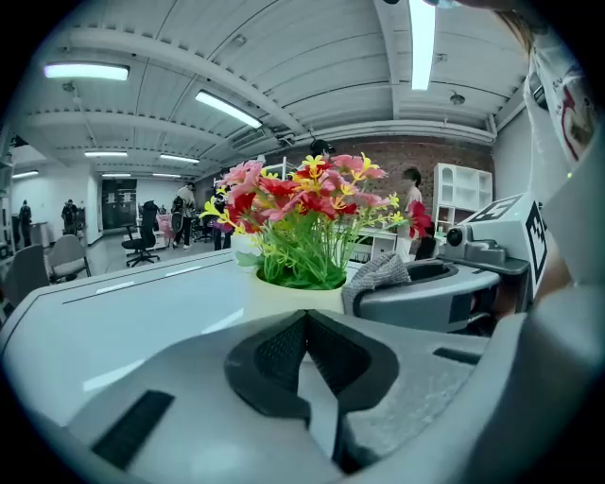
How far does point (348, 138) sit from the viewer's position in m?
2.559

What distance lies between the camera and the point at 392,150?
2.200m

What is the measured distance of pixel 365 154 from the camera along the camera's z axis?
2.463m

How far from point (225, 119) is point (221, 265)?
12.095 feet

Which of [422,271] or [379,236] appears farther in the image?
[379,236]

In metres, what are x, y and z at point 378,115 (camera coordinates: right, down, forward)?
(1.439, -2.403, 2.066)

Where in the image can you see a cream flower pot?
(285,302)

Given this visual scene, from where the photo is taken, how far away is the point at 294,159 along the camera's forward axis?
3.246 meters

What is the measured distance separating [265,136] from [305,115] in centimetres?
103.0

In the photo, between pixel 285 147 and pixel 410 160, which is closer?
pixel 410 160

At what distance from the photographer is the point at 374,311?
87mm

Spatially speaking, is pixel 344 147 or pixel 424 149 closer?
pixel 424 149

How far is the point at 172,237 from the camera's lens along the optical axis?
311.5 cm

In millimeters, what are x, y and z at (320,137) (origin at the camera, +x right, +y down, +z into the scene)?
(344, -2121, 2594)

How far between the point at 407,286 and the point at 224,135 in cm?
462.4

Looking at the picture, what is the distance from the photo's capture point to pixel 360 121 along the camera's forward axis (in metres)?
2.376

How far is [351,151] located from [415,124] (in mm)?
1321

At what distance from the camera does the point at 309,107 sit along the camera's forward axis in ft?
6.943
